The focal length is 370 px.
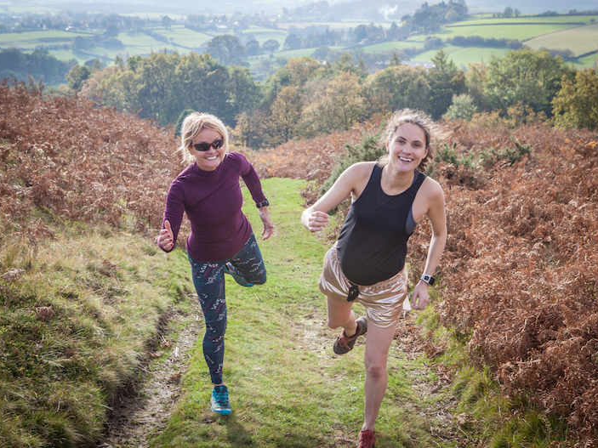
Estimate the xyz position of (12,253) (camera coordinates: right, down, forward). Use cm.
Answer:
(-378, 39, 499)

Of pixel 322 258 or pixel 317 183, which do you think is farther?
pixel 317 183

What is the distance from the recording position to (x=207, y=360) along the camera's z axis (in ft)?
13.1

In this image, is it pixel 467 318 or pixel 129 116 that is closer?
pixel 467 318

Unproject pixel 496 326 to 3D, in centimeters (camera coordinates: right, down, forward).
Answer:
(227, 118, 429)

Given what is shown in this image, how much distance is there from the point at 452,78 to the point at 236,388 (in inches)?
3000

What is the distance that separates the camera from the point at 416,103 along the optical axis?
229ft

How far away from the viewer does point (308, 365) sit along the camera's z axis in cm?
503

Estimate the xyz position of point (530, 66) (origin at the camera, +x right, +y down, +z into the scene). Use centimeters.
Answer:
(3873, -2634, 6232)

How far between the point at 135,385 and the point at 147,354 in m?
0.53

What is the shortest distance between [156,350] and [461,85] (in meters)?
76.6

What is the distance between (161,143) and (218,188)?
35.1 ft

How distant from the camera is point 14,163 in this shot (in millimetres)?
7618

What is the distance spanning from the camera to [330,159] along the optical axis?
15979 mm

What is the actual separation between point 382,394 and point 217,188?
2521 mm

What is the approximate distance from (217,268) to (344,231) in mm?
1393

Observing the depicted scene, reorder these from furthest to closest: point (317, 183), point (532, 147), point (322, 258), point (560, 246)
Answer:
1. point (317, 183)
2. point (532, 147)
3. point (322, 258)
4. point (560, 246)

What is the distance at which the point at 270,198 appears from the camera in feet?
49.6

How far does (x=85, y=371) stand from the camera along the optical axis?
3.96 m

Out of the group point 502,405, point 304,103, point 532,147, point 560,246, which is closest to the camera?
point 502,405

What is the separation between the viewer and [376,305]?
3432mm

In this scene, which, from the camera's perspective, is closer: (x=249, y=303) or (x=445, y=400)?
(x=445, y=400)

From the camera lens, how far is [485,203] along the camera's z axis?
7.50 meters
